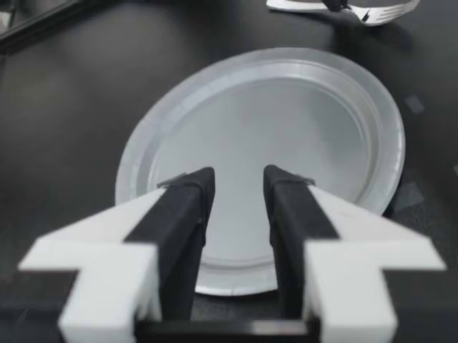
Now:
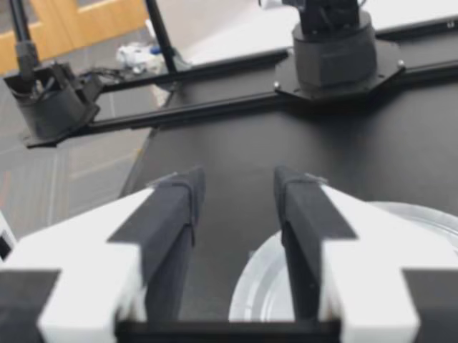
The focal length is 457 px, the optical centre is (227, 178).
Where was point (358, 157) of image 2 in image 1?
[211, 21]
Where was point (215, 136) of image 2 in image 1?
[68, 43]
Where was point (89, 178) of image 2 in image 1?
out of view
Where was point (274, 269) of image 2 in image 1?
[150, 149]
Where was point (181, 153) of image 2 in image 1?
[37, 70]
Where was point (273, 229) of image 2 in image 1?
[143, 114]
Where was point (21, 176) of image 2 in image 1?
out of view
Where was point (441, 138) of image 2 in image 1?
out of view
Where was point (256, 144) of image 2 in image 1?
[111, 38]
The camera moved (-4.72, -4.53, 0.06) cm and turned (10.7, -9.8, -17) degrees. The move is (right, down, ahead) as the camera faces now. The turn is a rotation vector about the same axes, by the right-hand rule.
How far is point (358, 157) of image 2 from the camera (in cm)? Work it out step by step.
Same point in image 1: (211, 21)
Lens distortion: small
Without the rotation = (211, 21) rotated by (-10.7, 9.8, 17) degrees = (321, 122)
Parallax in x = 321 - 358 = -37 px
Pixels from centre = 321 - 227 = 94 px
Depth = (focal length * move right - pixels from centre * move ahead) / parallax = (457 * (-4.72) - 94 * 0.06) / (-37) = (-2157.04 - 5.64) / (-37) = -2162.68 / (-37) = 58.5 cm
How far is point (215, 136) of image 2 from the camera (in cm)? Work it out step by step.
Same point in image 1: (68, 43)
Lens distortion: small
Without the rotation = (68, 43) rotated by (-10.7, 9.8, 17) degrees = (185, 108)
Parallax in x = 185 - 215 = -30 px
Pixels from centre = 185 - 227 = -42 px
Depth = (focal length * move right - pixels from centre * move ahead) / parallax = (457 * (-4.72) - (-42) * 0.06) / (-30) = (-2157.04 - (-2.52)) / (-30) = -2154.52 / (-30) = 71.8 cm
